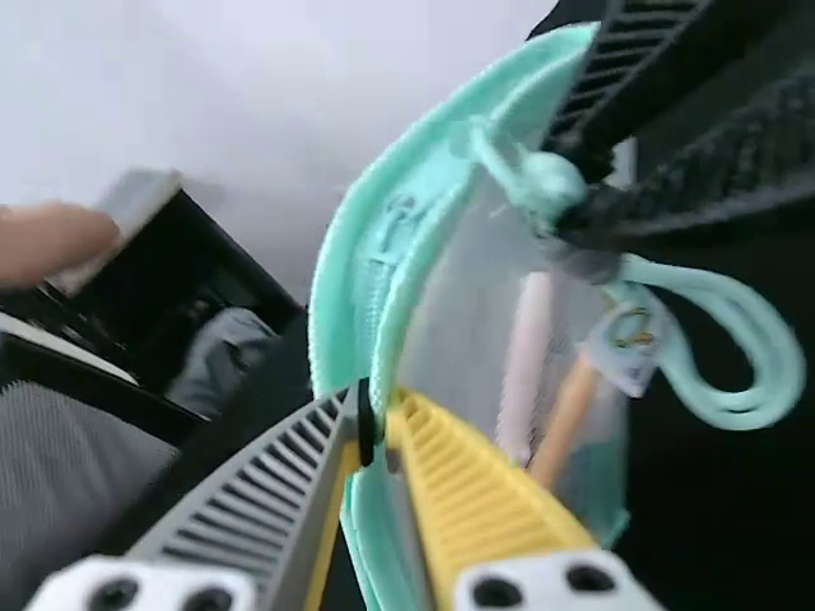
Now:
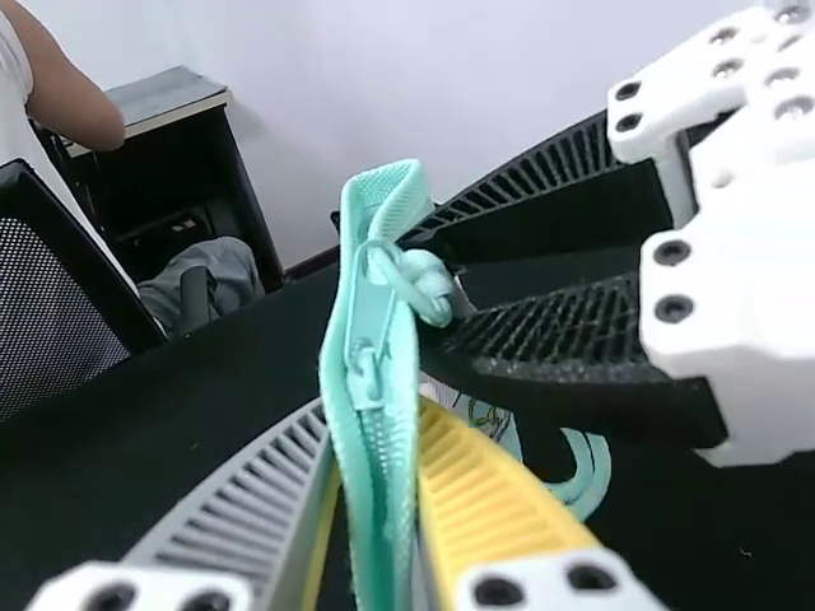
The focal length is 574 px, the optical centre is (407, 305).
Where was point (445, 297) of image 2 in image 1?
moved
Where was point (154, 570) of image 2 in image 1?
on the gripper
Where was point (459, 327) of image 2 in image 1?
moved
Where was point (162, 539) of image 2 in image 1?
on the gripper
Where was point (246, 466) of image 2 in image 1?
on the gripper
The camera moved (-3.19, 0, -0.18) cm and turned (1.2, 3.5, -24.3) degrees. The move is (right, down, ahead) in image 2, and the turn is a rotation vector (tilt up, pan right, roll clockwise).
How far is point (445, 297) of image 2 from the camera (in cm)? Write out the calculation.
Same point in image 1: it moved, so can't triangulate
Estimated depth ≈ 13.9 cm
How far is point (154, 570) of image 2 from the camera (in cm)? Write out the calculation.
Same point in image 1: it moves with the camera, so can't triangulate
Estimated depth ≈ 7.6 cm
